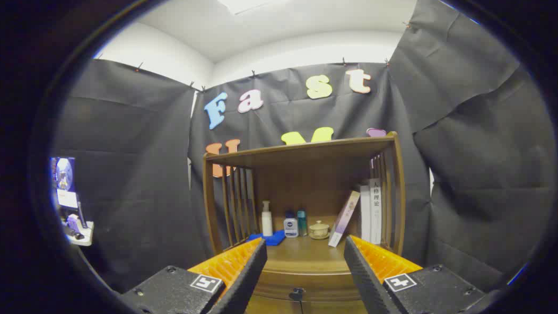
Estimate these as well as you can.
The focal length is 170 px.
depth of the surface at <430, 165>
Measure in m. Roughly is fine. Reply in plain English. From the lens, the surface at <430, 165> is about 0.73m away.
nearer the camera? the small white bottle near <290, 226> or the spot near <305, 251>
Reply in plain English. Looking at the small white bottle near <290, 226> and the spot near <305, 251>, what sits nearer the lens is the spot near <305, 251>.
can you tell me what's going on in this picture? a gripper with orange pads is facing a wooden shelf holding some bottles, a small pot and a few books, with black cloth and colourful letters behind it.
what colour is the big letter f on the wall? the letter f is blue.
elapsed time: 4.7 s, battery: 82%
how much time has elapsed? 4.7 seconds have elapsed.
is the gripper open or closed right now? the gripper is open.
